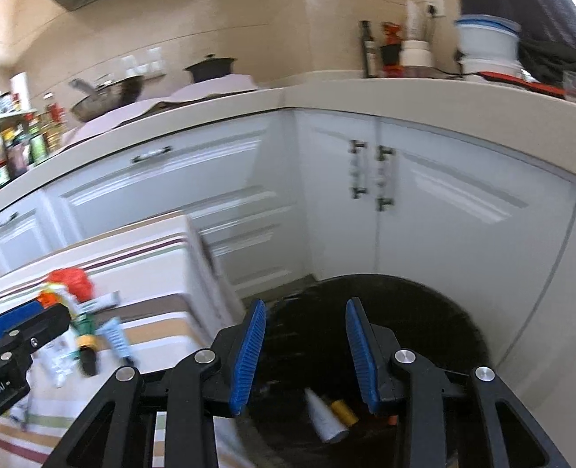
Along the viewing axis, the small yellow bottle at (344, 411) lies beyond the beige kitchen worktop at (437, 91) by 0.100 metres.
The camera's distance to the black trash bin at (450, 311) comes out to 0.275 metres.
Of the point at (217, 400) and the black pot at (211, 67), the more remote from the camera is the black pot at (211, 67).
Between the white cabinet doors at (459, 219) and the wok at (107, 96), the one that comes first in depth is the white cabinet doors.
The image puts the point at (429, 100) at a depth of 0.267 metres.
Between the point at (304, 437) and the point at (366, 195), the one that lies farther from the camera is the point at (366, 195).
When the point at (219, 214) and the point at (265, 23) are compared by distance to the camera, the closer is the point at (219, 214).
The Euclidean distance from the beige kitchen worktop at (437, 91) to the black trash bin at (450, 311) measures 0.263 metres.
